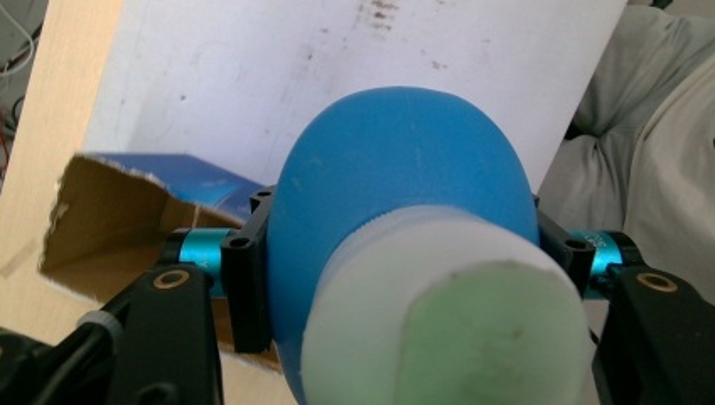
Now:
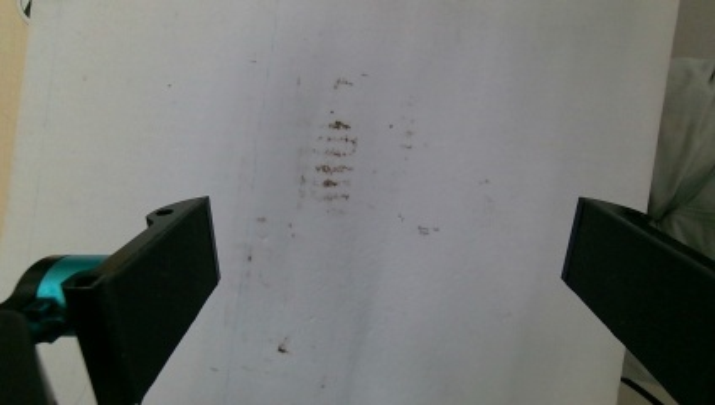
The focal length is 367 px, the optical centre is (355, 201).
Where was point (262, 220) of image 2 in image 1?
[324, 30]
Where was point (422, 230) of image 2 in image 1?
[435, 64]
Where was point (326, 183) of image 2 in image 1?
[377, 14]
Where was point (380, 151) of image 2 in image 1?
[420, 0]
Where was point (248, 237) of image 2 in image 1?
[312, 41]
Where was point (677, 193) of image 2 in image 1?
[616, 112]
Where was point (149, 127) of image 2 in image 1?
out of view
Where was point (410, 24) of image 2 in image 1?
out of view
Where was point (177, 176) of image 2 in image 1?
out of view
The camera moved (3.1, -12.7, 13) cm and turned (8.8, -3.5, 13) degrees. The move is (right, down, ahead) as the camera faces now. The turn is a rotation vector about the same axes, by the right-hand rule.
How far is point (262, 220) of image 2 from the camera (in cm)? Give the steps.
Match in image 1: (324, 30)
Lens distortion: small
Corrected for the turn = (324, 30) rotated by (-8.8, 3.5, -13) degrees = (318, 103)
Shift in y = 103 - 220 = -117 px
Pixels from centre = 103 - 201 = -98 px
Depth = (focal length * move down - pixels from centre * move ahead) / shift = (367 * (-12.7) - (-98) * 13) / (-117) = (-4660.9 - (-1274)) / (-117) = -3386.9 / (-117) = 28.9 cm
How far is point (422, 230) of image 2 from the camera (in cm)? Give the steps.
Match in image 1: (435, 64)
Lens distortion: small
Corrected for the turn = (435, 64) rotated by (-8.8, 3.5, -13) degrees = (429, 107)
Shift in y = 107 - 230 = -123 px
Pixels from centre = 107 - 201 = -94 px
Depth = (focal length * move down - pixels from centre * move ahead) / shift = (367 * (-12.7) - (-94) * 13) / (-123) = (-4660.9 - (-1222)) / (-123) = -3438.9 / (-123) = 28.0 cm
